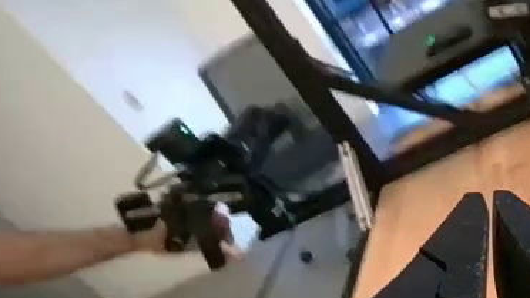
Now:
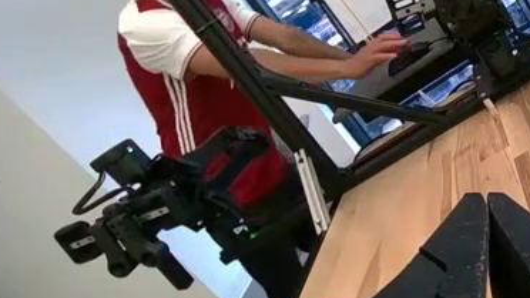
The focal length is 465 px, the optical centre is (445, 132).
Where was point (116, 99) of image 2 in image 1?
[132, 36]
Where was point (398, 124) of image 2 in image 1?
[439, 117]
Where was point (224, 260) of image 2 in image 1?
[261, 237]
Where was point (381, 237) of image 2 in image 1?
hidden
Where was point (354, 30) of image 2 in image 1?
out of view
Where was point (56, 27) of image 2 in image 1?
out of view
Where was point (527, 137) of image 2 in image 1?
out of view
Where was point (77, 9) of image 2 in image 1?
out of view
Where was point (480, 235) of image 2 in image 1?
on the gripper
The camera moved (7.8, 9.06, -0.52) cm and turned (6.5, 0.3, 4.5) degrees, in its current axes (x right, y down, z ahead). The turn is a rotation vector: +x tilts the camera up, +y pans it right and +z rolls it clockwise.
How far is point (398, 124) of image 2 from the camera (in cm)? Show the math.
Match in image 1: (439, 117)
Lens distortion: small
With the camera's turn undone = (439, 117) rotated by (-6.5, -0.3, -4.5) degrees = (437, 170)
Parallax in y = 170 − 124 = 46 px
Pixels from centre = 170 − 132 = 38 px
Depth = (focal length × move down − pixels from centre × move ahead) ÷ parallax = (465 × 9.06 − 38 × (-0.52)) ÷ 46 = (4212.9 − (-19.76)) ÷ 46 = 4232.66 ÷ 46 = 92.0 cm
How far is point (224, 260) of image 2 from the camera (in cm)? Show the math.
Match in image 1: (261, 237)
Lens distortion: small
With the camera's turn undone = (261, 237) rotated by (-6.5, -0.3, -4.5) degrees = (263, 309)
Parallax in y = 309 − 260 = 49 px
Pixels from centre = 309 − 132 = 177 px
Depth = (focal length × move down − pixels from centre × move ahead) ÷ parallax = (465 × 9.06 − 177 × (-0.52)) ÷ 49 = (4212.9 − (-92.04)) ÷ 49 = 4304.94 ÷ 49 = 87.9 cm
